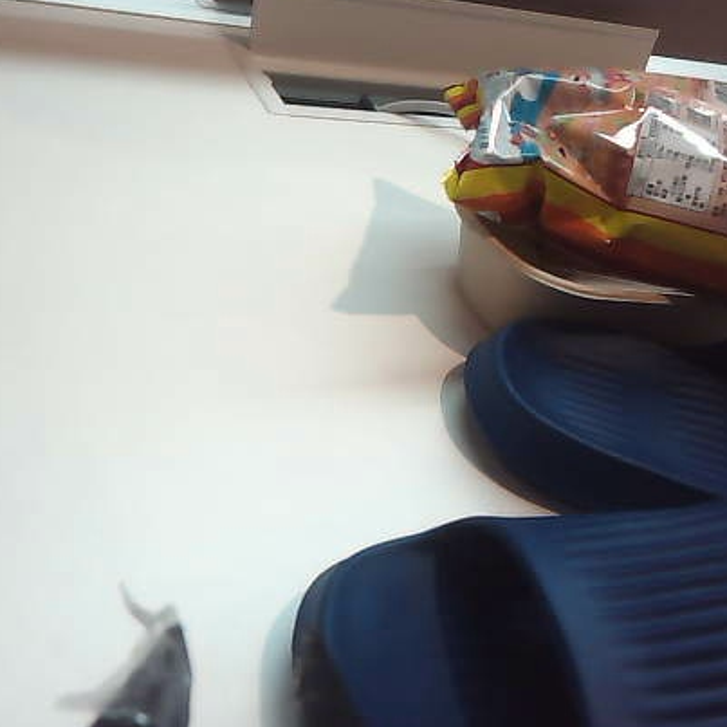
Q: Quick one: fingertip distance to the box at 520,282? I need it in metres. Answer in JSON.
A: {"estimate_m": 0.269}
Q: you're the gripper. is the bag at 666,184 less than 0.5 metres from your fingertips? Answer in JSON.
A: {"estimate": true}
